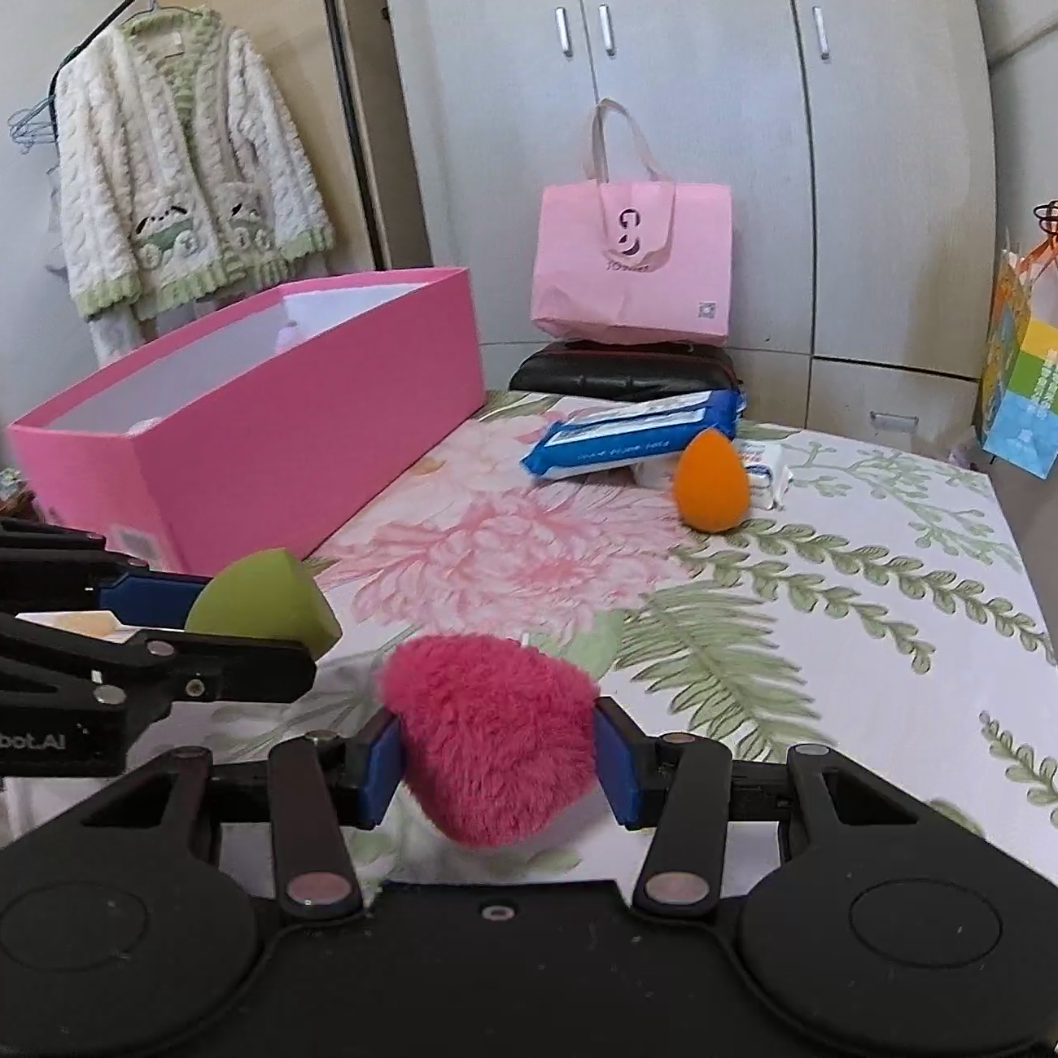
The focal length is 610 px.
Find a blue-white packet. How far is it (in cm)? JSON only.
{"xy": [606, 439], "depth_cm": 32.0}
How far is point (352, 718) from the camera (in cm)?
22.9
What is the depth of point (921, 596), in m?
0.237
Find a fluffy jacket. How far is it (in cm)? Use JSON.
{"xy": [190, 192], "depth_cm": 84.8}
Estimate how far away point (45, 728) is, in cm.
9.4
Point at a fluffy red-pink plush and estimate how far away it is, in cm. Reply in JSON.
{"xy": [497, 718], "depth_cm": 12.9}
